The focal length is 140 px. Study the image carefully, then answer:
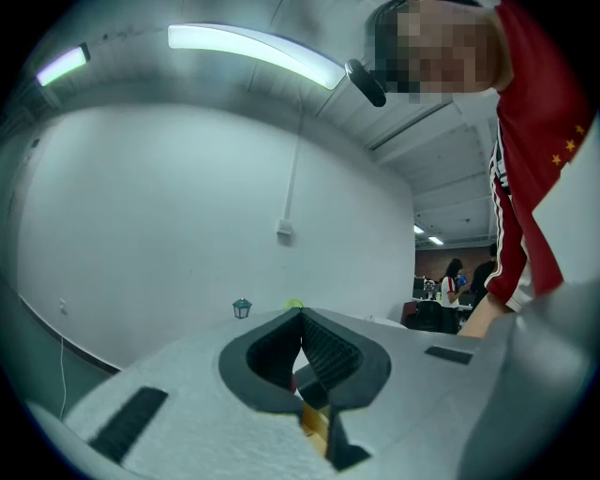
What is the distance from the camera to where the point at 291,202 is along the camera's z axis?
1020 mm

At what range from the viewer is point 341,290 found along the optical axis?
3.674 feet

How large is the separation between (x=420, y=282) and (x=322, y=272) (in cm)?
380.3

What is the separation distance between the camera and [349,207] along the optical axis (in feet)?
4.134

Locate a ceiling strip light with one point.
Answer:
[248, 49]

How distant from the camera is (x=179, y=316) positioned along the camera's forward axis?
2.066 ft

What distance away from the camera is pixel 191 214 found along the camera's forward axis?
2.408 ft

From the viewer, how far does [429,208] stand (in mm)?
2700

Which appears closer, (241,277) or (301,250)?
(241,277)

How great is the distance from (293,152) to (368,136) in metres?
1.082

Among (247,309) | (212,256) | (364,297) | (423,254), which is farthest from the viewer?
(423,254)

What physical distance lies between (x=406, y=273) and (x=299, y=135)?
2074mm

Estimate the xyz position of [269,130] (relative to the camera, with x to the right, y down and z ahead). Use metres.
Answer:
(-0.267, -0.924, 1.014)

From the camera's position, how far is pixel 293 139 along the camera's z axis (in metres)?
1.101

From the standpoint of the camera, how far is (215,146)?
82.1 cm

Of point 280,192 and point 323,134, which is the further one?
point 323,134

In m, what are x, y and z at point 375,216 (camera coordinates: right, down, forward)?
(0.811, -0.251, 1.421)

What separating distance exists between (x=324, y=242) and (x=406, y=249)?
4.521 feet
